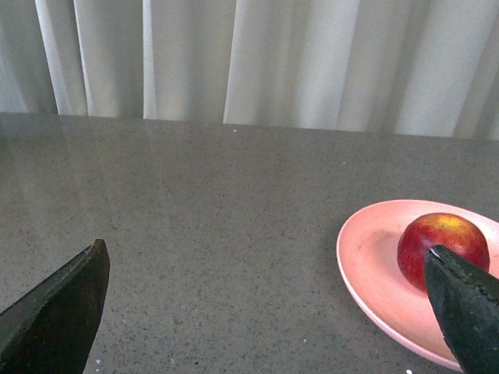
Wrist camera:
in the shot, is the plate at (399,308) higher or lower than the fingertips The plate at (399,308) is lower in the shot.
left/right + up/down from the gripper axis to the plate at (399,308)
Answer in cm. Shift 15.8 cm to the right and 23.1 cm down.
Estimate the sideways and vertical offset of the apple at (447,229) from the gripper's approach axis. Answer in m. The sideways and vertical offset from the gripper's axis to the apple at (447,229) is 0.200 m to the right and 0.161 m down.
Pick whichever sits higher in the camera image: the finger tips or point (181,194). Point (181,194) is higher in the camera image.
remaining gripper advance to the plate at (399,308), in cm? 18.4 cm in the pointing direction.
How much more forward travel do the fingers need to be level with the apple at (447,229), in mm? 216 mm or so.
